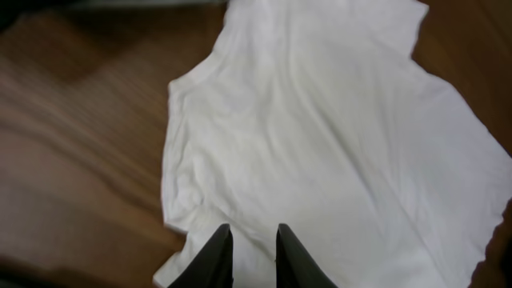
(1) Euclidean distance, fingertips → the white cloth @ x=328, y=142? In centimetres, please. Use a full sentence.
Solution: From the fingertips, the distance to the white cloth @ x=328, y=142 comes to 31.6 centimeters.
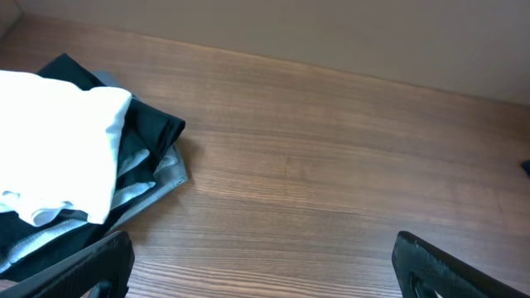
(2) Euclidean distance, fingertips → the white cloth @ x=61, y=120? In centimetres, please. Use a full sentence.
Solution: From the fingertips, the distance to the white cloth @ x=61, y=120 comes to 37.8 centimeters.
